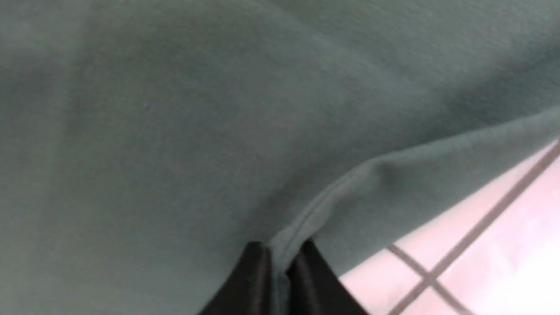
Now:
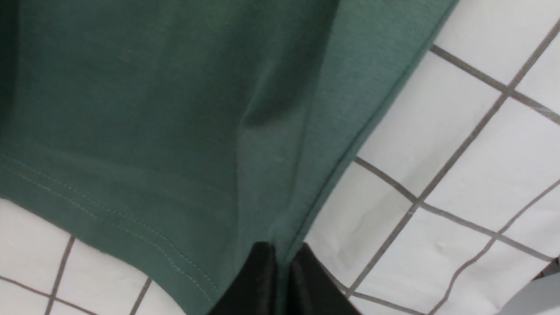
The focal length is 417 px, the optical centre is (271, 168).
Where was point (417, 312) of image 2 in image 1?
out of view
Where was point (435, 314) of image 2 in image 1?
out of view
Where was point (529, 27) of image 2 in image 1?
[455, 216]
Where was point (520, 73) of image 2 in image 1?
[442, 264]
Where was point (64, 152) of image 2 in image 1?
out of view
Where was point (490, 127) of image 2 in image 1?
[406, 312]
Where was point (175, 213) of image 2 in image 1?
out of view
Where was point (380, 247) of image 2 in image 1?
out of view
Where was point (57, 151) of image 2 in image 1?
out of view
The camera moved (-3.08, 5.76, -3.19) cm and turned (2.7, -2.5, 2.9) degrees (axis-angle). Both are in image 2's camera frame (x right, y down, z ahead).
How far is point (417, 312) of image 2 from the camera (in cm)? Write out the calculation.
Same point in image 1: out of view, so can't triangulate
Depth by eye ≈ 18.4 cm
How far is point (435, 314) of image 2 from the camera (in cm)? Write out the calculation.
Same point in image 1: out of view, so can't triangulate
Depth by eye ≈ 18.4 cm
